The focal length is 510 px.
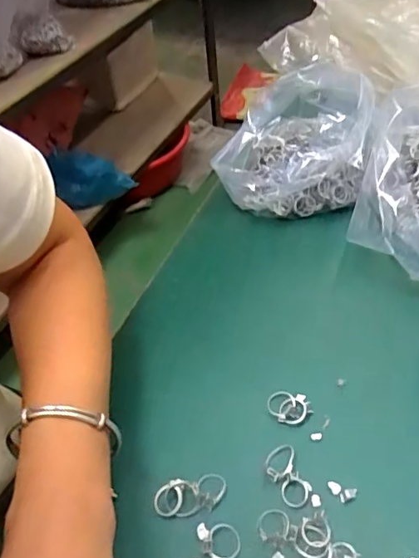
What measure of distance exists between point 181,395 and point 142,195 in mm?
1328

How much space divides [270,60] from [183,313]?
0.408 m

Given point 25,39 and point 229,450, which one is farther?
point 25,39

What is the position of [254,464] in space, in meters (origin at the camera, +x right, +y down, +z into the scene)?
(0.030, 0.122, 0.344)

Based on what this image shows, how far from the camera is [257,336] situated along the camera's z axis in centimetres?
43.0

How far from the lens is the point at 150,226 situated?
163.9 cm

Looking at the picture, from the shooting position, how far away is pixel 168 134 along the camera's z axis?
1.718 meters

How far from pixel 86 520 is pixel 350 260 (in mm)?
311

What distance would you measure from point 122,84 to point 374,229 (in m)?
1.202

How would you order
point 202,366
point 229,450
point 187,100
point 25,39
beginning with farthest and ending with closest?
point 187,100, point 25,39, point 202,366, point 229,450

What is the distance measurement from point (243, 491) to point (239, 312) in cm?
16.0

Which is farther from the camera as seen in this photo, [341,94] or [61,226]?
[341,94]

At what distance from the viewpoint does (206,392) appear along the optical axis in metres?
0.393

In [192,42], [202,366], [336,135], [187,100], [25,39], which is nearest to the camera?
[202,366]

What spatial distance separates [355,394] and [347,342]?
1.74 inches

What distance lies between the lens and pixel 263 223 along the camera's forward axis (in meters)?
0.518

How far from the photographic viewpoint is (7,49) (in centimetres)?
100.5

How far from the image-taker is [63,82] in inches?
60.27

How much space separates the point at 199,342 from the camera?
431 mm

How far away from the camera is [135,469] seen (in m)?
0.359

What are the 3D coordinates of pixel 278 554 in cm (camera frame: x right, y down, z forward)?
(4.0, 16.2, 30.9)

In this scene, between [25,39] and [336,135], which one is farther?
[25,39]

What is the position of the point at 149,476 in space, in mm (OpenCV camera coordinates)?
(-40, 133, 352)
